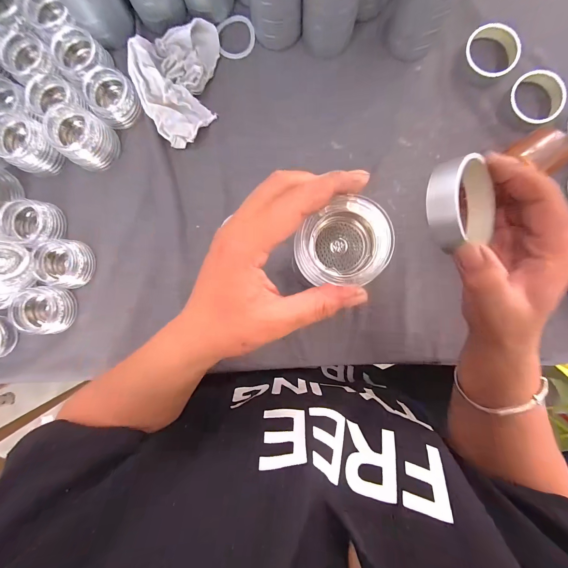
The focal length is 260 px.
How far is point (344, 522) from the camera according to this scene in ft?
0.605

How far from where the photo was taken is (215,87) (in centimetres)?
34.6

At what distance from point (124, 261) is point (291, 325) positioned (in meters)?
0.290

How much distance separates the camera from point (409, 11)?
0.318 meters

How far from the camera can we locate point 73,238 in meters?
0.362

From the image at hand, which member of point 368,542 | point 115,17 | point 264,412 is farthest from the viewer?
point 115,17

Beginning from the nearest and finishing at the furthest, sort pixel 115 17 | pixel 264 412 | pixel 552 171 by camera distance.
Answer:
pixel 264 412 < pixel 552 171 < pixel 115 17

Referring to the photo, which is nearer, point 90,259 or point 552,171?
point 552,171

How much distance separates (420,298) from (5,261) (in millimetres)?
522

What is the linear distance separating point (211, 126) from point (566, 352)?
596mm

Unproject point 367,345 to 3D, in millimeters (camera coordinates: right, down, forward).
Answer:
(112, 82, 352)

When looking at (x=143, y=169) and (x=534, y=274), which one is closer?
(x=534, y=274)

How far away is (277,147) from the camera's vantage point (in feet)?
1.198

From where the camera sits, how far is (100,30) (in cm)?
33.1

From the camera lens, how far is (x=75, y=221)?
14.24 inches

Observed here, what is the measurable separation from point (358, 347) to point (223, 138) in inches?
13.16

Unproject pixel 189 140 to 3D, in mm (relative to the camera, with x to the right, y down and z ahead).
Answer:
(-123, -185, 340)

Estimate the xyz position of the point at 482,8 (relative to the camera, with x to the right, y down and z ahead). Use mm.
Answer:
(248, -344, 329)

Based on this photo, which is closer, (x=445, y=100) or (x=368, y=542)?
(x=368, y=542)

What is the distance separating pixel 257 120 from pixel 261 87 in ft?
0.147

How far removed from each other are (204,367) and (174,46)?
0.393m

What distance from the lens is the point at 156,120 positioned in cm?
33.6

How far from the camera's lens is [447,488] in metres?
0.212
